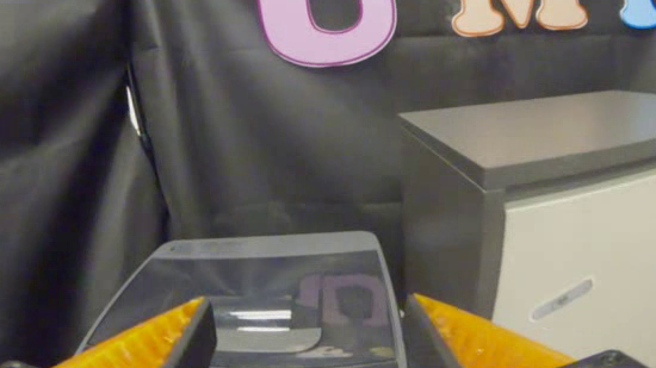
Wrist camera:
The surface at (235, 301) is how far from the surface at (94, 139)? 38.1 cm or so.
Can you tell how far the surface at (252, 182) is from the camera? Its depth is about 67.6 cm.
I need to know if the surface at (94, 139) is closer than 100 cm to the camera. yes
